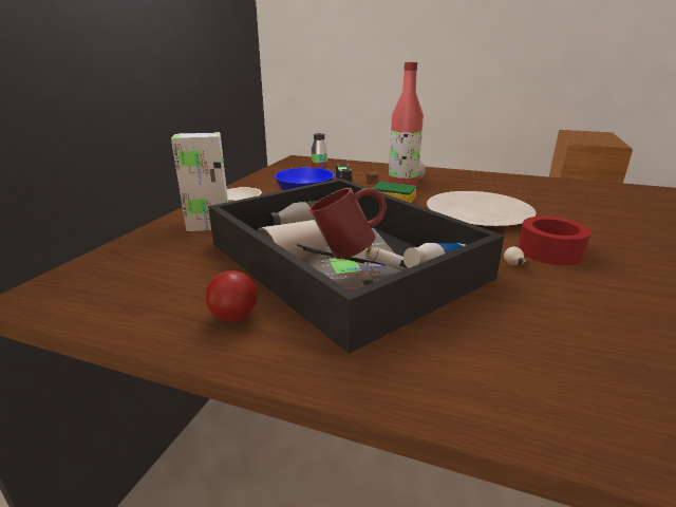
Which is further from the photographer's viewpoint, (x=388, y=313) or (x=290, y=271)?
(x=290, y=271)

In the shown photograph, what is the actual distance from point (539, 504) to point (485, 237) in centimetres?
82.9

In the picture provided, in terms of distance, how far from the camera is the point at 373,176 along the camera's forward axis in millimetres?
1139

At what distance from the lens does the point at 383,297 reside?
1.686 feet

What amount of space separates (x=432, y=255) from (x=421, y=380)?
202 mm

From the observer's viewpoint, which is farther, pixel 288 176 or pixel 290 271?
pixel 288 176

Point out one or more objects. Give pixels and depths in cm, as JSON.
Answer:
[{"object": "bottle", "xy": [319, 152], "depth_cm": 115.0}, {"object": "battery", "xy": [386, 258], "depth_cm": 64.7}, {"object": "mug", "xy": [346, 221], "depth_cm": 59.2}, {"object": "plate", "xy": [482, 207], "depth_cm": 96.9}]

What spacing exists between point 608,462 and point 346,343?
0.273 m

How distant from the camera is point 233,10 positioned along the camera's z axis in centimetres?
121.7

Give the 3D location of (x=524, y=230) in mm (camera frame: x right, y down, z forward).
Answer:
(326, -40, 748)

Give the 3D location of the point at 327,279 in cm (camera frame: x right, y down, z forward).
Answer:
(-1.2, 3.1, 52.0)

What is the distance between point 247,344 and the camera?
525 millimetres

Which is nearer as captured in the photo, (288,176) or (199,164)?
(199,164)

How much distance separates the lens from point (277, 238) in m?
0.658

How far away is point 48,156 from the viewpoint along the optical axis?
77.3cm

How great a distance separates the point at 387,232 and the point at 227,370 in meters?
0.448

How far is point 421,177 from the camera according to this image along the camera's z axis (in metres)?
1.207

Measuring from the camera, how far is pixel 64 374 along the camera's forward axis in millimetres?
873
